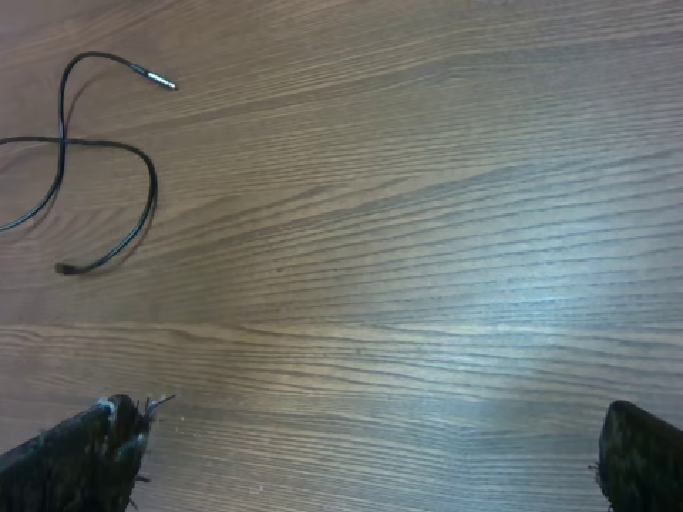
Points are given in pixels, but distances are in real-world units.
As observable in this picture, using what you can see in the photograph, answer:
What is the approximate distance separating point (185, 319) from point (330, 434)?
0.177 meters

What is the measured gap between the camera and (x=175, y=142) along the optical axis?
19.10 inches

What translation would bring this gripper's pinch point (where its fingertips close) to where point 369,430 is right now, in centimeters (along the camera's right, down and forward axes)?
(1.4, 9.9, 25.9)

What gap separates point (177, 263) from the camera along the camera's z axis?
45.8 cm

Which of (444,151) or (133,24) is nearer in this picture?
(444,151)

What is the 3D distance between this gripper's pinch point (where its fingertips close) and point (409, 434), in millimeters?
269

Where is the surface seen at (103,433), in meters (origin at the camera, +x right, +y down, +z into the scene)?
(-0.042, 0.032, 0.086)

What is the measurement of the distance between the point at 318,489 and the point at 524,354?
192 millimetres

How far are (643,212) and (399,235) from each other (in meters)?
0.176

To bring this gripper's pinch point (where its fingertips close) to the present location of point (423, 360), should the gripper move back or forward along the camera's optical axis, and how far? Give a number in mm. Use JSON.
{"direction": "forward", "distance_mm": 251}

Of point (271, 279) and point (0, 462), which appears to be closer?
point (0, 462)

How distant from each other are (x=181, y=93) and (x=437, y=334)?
364mm

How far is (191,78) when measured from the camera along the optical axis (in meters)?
0.492

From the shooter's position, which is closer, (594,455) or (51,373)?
(594,455)

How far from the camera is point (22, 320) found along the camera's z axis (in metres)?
0.535

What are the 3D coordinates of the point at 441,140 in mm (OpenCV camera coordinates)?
(82, -94, 367)

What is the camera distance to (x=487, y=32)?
366 mm

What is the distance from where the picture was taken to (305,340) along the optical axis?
388 mm

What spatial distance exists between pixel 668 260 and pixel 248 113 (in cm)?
37.5

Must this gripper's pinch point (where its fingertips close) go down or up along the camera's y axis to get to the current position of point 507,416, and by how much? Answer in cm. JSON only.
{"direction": "down", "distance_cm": 7.8}

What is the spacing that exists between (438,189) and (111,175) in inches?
14.15

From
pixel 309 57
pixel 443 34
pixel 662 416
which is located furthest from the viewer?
pixel 309 57

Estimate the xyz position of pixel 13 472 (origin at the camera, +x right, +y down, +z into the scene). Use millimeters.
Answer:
(-45, 30, 68)

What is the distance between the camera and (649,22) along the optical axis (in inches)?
12.43

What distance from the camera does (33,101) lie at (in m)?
0.594

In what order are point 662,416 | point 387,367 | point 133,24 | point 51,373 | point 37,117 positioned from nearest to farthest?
point 662,416
point 387,367
point 51,373
point 133,24
point 37,117

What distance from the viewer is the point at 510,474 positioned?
308mm
